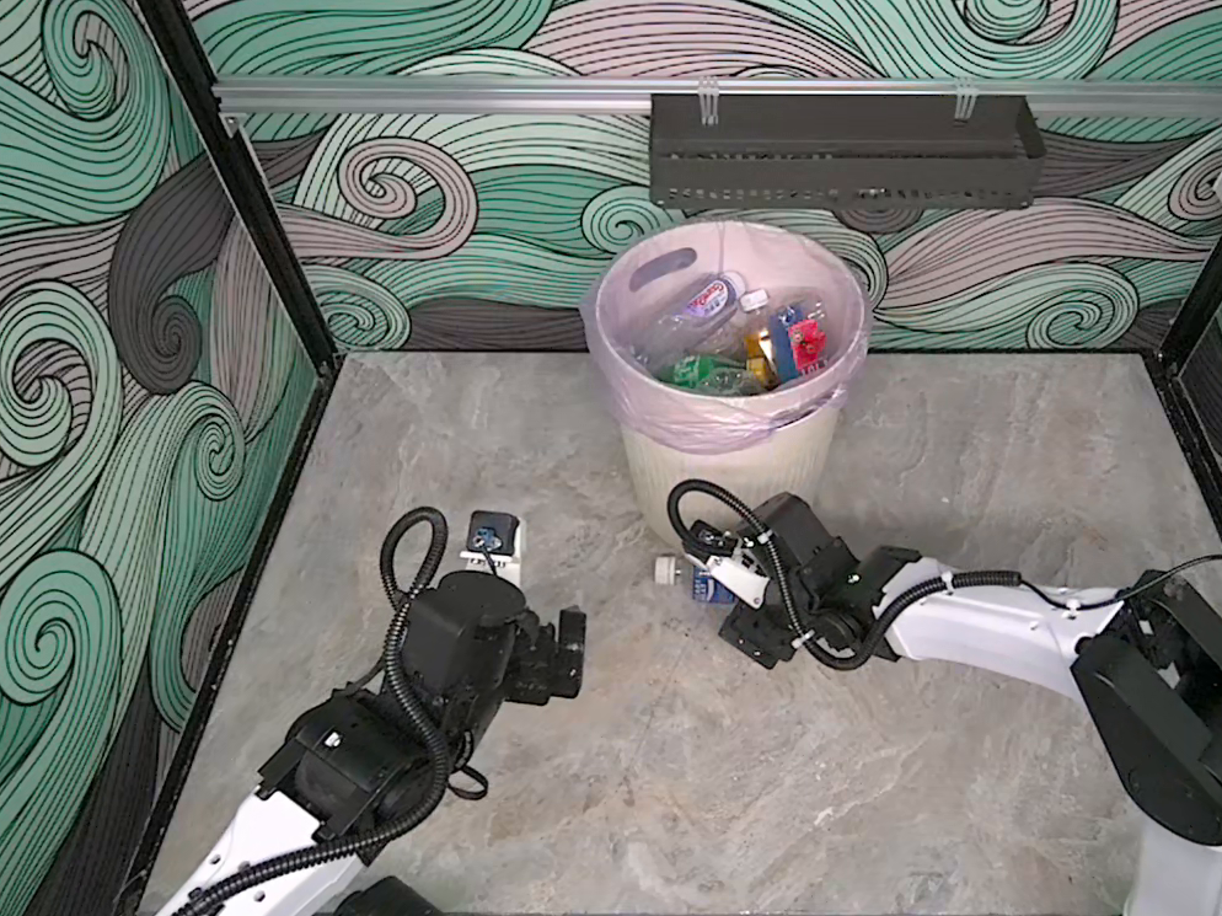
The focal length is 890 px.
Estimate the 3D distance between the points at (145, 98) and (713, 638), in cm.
79.9
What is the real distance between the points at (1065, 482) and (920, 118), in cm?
47.0
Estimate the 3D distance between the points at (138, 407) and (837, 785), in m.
0.778
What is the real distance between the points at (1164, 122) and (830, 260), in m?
0.441
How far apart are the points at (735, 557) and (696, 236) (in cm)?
35.1
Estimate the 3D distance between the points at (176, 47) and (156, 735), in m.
0.703
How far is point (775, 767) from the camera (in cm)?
87.4
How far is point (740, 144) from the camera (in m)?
0.973
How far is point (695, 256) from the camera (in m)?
0.971
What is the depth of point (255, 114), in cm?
100.2
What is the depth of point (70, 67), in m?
0.784
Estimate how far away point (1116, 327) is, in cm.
125.3
